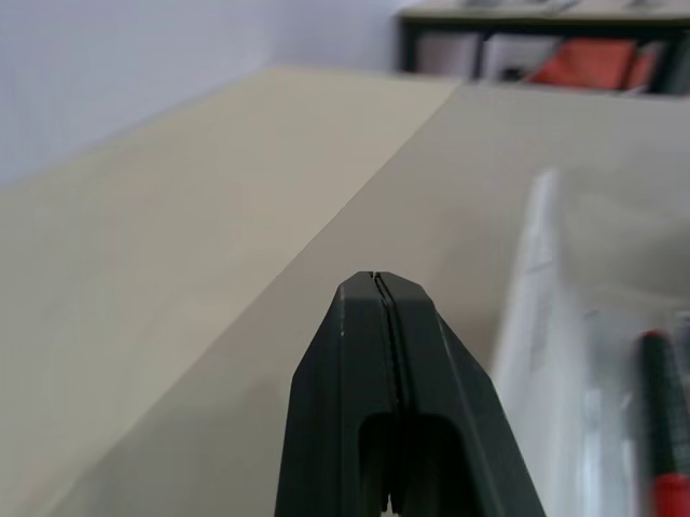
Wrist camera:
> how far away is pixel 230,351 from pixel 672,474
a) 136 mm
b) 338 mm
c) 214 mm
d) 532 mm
c)
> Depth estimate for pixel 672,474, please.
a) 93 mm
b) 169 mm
b)
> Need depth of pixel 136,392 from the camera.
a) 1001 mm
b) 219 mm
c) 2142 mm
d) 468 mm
b)
